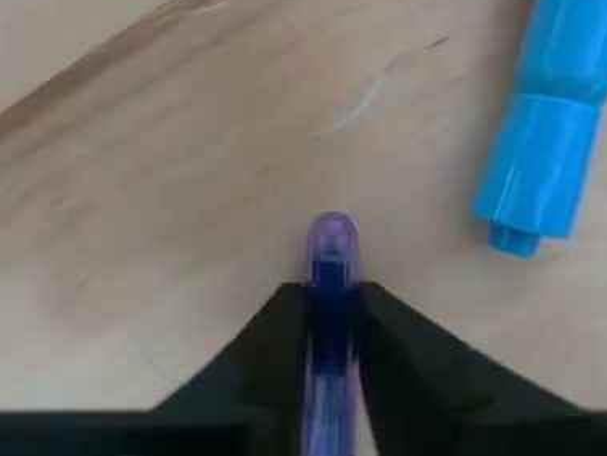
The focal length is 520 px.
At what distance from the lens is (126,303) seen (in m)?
0.108

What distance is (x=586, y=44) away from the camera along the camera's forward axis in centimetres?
8.5

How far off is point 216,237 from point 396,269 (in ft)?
0.125

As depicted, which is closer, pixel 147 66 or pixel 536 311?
pixel 147 66

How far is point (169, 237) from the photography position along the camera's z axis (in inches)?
4.12

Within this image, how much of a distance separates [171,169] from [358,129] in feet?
0.122

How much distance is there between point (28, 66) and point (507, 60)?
0.296 feet

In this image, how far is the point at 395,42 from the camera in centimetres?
9.8

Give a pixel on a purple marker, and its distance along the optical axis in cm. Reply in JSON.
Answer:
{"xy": [332, 248], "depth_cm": 10.3}

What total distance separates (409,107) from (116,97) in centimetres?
5.6

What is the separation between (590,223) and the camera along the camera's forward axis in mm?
111

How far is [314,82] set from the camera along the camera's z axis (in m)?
0.099

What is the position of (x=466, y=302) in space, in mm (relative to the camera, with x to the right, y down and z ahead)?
(35, 16, 113)

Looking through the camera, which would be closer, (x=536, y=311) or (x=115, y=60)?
(x=115, y=60)

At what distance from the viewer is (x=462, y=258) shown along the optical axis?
111 millimetres

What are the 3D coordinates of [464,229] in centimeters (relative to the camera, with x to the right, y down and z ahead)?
(3.3, 0.0, 10.9)

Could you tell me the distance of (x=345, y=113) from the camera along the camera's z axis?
101mm
